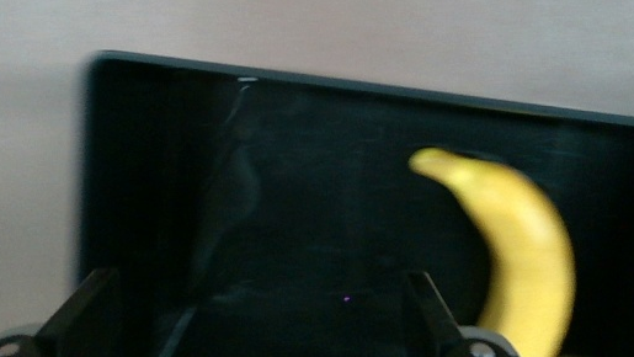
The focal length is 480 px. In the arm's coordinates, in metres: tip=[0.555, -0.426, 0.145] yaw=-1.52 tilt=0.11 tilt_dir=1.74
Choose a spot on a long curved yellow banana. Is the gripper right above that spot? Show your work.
Long curved yellow banana: pixel (528, 304)
Where the gripper would land: (300, 188)
Offset right in the picture ≈ 0.127 m
Offset up in the picture ≈ -0.054 m
Picture right, in the arm's axes = (cos(yaw), sin(yaw)) = (cos(-1.52), sin(-1.52)) = (0.051, -0.999)
Picture up, in the arm's axes = (-sin(yaw), cos(yaw)) = (0.999, 0.051)
Move = offset right × picture right + offset up × picture up = 0.127 × (0.051, -0.999) + (-0.054) × (0.999, 0.051) = (-0.047, -0.130) m
New position = tip + move = (0.555, -0.426) + (-0.047, -0.130) = (0.508, -0.556) m
Distance to move = √((-0.047)² + (-0.130)²) = 0.138 m
Lined up (within 0.02 m)? 0.138 ≥ 0.02, so no
